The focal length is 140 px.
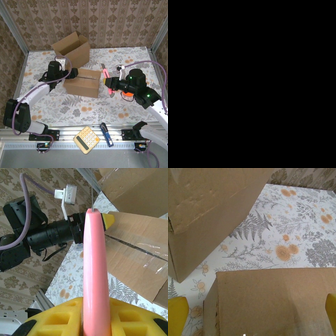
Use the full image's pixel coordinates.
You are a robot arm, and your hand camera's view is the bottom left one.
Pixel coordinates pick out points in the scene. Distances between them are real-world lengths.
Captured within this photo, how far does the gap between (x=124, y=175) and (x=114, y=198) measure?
0.065m

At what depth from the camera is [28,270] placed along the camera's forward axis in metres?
0.760

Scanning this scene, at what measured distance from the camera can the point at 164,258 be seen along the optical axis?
20.6 cm

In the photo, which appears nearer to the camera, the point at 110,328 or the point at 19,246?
the point at 110,328

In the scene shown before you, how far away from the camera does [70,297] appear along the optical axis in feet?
1.909

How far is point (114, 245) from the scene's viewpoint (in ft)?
1.001

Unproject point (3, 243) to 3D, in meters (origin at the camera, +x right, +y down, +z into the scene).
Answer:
(-0.178, -0.019, 0.312)

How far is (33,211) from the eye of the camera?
29.1 centimetres

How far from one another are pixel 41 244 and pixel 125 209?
0.274 metres

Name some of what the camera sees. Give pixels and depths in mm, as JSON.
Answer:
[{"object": "pink-handled utility knife", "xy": [93, 266], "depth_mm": 59}]

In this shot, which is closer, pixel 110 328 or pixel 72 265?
pixel 110 328

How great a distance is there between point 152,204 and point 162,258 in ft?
0.873

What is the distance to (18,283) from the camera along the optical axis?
2.436 ft

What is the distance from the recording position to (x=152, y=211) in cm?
42.8

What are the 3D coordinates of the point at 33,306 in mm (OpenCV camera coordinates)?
(-278, 299, 770)

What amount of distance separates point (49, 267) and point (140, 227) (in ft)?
2.140

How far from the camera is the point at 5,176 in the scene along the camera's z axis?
629 millimetres

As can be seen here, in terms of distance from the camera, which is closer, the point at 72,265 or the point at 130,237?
the point at 130,237
